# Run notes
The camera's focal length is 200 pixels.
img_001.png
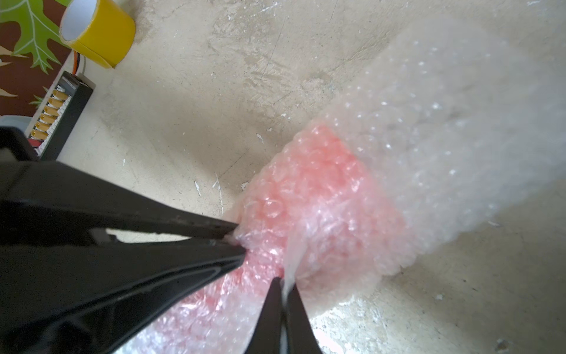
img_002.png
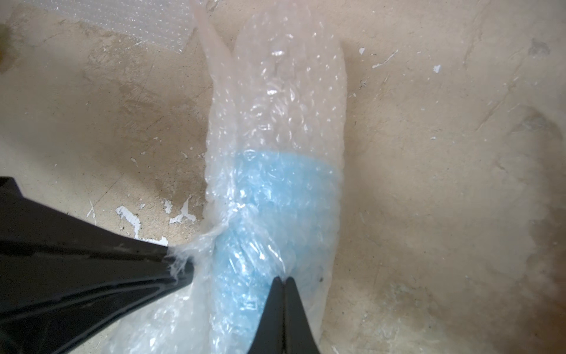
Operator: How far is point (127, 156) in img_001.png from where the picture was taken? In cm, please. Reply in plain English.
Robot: That's 27.1 cm.
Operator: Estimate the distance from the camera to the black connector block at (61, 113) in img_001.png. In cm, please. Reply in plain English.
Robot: Close to 31.6 cm.
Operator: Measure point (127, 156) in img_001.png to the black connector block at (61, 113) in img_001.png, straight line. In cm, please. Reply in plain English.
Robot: approx 16.2 cm
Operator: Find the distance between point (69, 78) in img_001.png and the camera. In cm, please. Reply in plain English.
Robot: 32.4 cm.
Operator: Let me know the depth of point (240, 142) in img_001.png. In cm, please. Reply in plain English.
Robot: That's 21.4 cm.
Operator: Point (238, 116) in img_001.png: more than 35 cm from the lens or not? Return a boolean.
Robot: False
